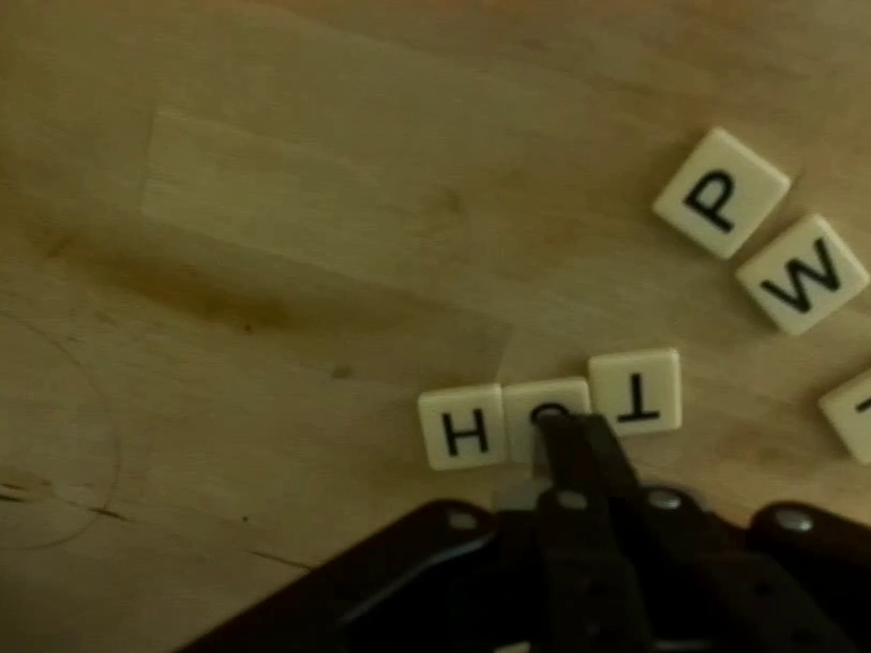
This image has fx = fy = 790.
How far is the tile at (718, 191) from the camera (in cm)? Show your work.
Physical span ≈ 1.9 cm
Edge pixels: (683, 165), (760, 223)
Apparent span = √((760 − 683)² + (223 − 165)²) = 96 px
Distance from the camera = focal length × physical span / apparent span = 790 × 1.9 / 96 = 15.6 cm
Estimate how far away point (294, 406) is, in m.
0.18
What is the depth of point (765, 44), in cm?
14.2
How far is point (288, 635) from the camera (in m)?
0.09
